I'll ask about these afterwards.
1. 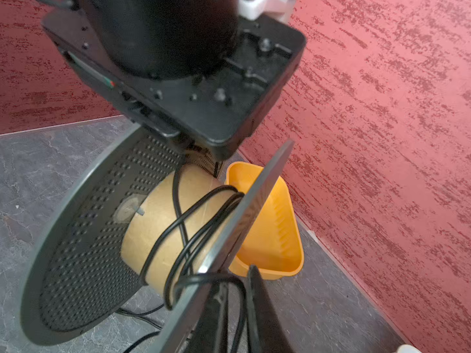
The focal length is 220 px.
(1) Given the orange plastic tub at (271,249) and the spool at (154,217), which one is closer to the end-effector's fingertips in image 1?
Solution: spool
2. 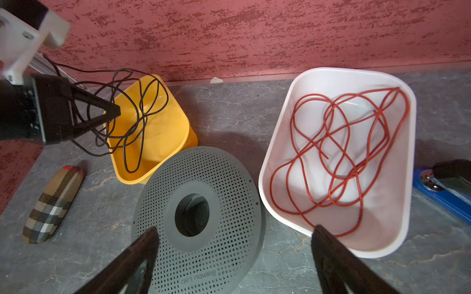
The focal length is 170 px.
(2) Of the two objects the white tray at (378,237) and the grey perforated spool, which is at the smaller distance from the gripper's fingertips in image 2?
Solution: grey perforated spool
